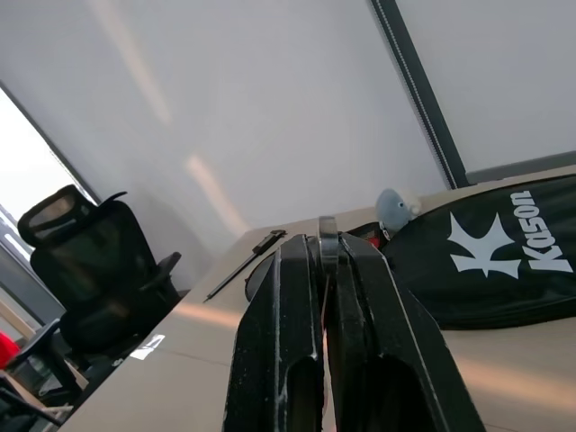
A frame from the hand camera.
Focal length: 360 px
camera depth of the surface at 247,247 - 88.8 cm
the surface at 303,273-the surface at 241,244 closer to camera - The surface at 303,273
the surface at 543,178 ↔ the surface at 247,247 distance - 62.1 cm
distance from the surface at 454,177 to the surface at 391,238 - 32.7 cm
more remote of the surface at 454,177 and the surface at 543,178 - The surface at 454,177
